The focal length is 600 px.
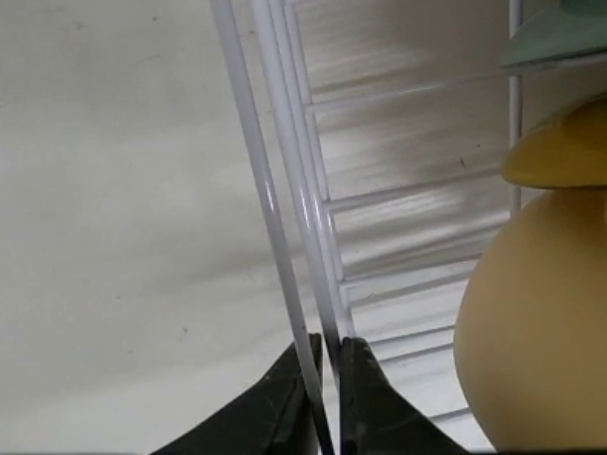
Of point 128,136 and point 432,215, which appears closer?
point 128,136

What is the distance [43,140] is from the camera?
190 millimetres

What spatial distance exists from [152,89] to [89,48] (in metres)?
0.020

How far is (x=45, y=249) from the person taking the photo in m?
0.207

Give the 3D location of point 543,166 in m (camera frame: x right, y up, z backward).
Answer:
(0.048, 0.012, -0.118)

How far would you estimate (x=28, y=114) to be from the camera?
0.611 ft

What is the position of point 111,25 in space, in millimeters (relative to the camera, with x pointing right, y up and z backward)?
(-53, 56, -178)

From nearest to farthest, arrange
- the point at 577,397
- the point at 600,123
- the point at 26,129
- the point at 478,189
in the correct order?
the point at 577,397, the point at 600,123, the point at 26,129, the point at 478,189

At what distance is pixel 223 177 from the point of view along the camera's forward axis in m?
0.203

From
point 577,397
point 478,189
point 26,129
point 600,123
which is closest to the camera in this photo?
point 577,397

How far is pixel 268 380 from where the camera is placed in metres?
0.109

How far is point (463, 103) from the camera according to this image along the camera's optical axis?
20.2 cm

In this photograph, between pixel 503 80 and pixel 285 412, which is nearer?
pixel 285 412

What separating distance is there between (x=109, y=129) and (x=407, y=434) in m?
0.145

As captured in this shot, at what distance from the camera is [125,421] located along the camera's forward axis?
248mm

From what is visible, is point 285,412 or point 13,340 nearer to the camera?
point 285,412

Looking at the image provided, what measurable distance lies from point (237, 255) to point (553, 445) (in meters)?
0.144

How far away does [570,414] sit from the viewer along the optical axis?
90mm

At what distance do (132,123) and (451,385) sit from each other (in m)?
0.174

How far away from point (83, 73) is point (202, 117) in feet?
0.115

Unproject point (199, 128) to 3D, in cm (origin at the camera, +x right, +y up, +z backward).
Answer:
(-3.2, 3.0, -19.4)

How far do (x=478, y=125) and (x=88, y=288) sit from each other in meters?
0.147

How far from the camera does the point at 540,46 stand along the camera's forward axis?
0.108 metres
